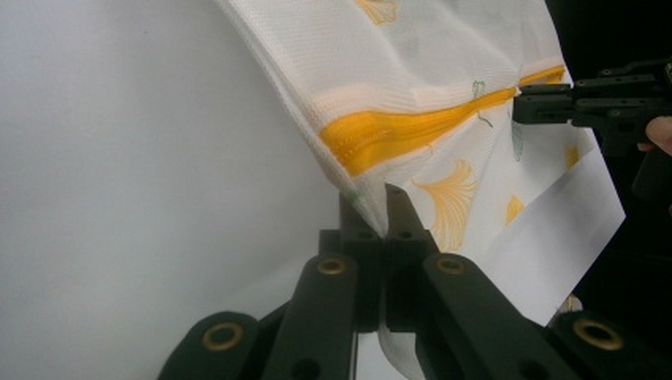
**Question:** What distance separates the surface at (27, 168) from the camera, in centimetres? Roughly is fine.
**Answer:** 12cm

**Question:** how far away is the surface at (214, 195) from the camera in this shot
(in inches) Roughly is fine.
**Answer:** 6in

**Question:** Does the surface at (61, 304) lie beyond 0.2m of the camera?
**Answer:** No

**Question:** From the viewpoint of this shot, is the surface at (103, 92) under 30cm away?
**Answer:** Yes

